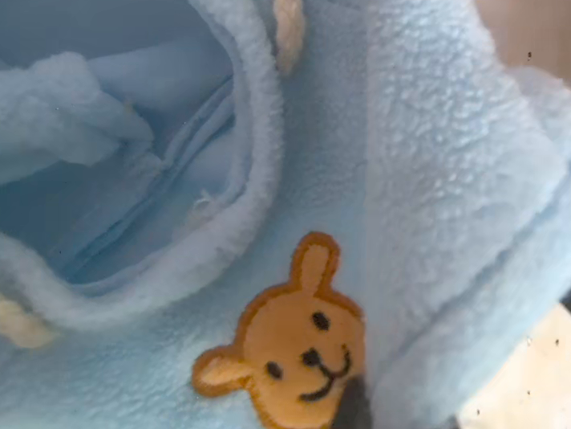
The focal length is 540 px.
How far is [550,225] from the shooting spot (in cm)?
7.3

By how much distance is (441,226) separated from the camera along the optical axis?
0.075 metres

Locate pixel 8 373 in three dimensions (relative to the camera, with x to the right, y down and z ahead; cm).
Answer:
(-4.8, 2.5, 11.7)

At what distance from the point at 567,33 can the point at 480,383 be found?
6.58 inches

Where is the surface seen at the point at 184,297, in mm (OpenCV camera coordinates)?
(-18, 14, 113)

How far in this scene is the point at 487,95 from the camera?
0.076 m

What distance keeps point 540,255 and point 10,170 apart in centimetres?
9.9

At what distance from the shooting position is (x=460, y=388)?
2.91 inches

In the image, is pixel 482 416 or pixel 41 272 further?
pixel 482 416

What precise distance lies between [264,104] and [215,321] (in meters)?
0.041

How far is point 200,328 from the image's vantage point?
11.5cm

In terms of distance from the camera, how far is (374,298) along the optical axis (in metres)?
0.081

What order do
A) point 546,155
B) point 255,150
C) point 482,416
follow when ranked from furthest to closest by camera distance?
point 482,416 → point 255,150 → point 546,155

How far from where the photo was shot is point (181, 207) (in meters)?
0.122

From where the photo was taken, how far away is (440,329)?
7.4 centimetres

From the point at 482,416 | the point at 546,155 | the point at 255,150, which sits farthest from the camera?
the point at 482,416

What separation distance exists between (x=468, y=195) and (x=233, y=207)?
0.154 ft

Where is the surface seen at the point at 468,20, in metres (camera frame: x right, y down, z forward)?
(0.029, -0.029, 0.079)

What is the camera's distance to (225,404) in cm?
11.5

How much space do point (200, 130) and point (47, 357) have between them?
4.8 cm

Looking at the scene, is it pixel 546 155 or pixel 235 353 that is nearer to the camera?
pixel 546 155

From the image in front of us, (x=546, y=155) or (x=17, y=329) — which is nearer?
(x=546, y=155)
